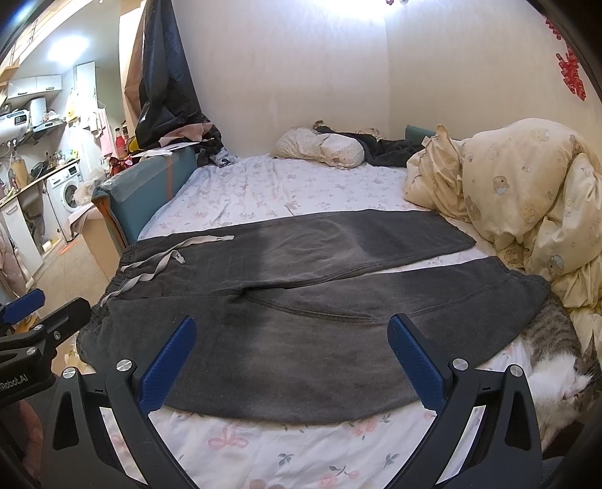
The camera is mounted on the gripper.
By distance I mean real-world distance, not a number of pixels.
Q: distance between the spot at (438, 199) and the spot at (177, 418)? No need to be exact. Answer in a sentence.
Going straight from the spot at (438, 199) to the spot at (177, 418) covers 82 cm.

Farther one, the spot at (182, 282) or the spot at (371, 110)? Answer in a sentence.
Between the spot at (371, 110) and the spot at (182, 282), the one that lies farther from the camera is the spot at (371, 110).

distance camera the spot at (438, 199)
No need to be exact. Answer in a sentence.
The camera sees the spot at (438, 199) at a depth of 61 cm.

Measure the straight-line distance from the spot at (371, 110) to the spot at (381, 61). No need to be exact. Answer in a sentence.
From the spot at (371, 110) to the spot at (381, 61) it is 44 cm.

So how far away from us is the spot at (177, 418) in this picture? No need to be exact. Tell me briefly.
The camera depth at the spot at (177, 418) is 22 cm.

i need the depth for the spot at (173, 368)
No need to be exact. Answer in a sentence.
The estimated depth of the spot at (173, 368) from the camera is 8 cm.

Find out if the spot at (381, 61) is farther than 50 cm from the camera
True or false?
true

